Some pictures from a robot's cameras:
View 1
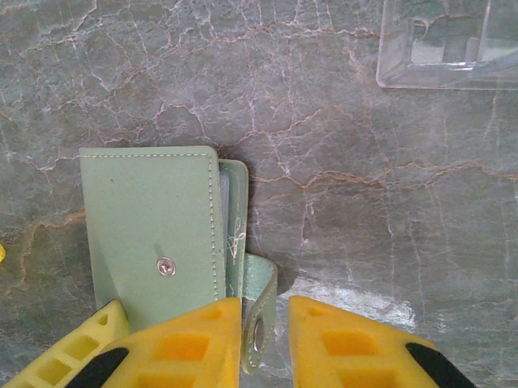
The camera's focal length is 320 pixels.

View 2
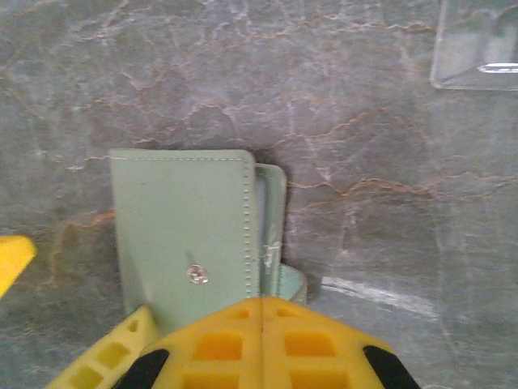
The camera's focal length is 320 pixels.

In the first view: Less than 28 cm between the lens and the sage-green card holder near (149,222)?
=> Yes.
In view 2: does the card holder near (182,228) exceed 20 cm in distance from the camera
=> No.
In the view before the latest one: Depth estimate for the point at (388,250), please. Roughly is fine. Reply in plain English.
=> It's roughly 13 cm from the lens.
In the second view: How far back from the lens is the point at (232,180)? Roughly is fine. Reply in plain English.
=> Depth: 12 cm.
